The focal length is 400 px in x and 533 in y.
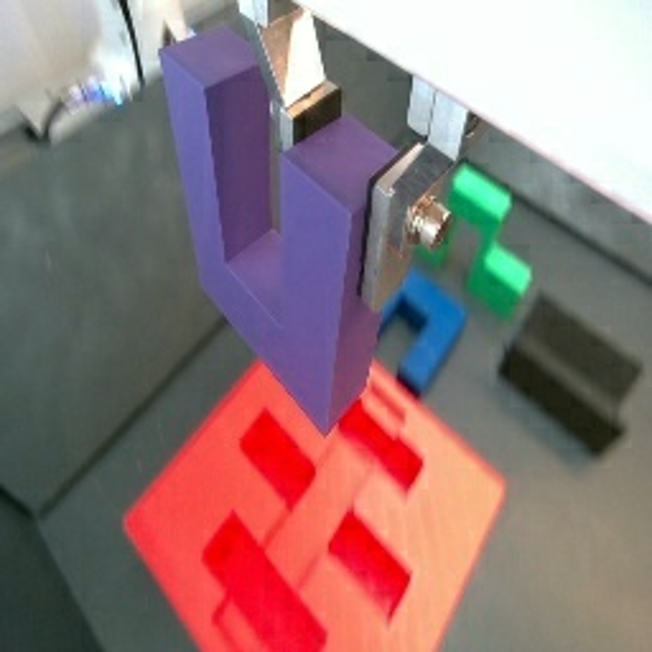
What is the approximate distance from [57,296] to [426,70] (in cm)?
40.0

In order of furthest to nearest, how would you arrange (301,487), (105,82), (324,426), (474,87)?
(105,82) → (301,487) → (324,426) → (474,87)

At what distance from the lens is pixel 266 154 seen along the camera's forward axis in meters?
0.189

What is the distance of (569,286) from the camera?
516 millimetres

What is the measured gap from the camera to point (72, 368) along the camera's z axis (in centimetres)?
38.4

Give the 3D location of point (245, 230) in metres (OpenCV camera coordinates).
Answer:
(-0.037, -0.037, 0.202)

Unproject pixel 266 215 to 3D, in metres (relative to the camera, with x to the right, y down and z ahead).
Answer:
(-0.027, -0.044, 0.208)

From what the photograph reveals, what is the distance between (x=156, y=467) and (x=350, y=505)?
198mm

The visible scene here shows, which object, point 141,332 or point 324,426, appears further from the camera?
point 141,332

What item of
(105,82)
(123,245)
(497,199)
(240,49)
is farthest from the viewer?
(105,82)

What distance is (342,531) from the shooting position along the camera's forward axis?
35.8cm

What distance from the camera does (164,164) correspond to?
426mm

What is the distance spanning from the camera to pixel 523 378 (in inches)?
16.89

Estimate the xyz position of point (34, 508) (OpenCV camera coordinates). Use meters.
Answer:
(-0.265, 0.125, 0.368)

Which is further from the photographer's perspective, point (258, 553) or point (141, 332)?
point (141, 332)

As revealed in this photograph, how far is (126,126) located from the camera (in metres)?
0.402

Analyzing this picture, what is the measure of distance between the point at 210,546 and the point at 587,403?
366mm

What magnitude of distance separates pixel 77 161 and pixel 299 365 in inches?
12.73

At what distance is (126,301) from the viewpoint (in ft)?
1.344

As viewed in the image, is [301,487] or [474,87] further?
[301,487]

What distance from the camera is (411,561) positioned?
0.314m

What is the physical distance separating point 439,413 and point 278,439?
180 mm

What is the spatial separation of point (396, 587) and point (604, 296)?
39.9 cm
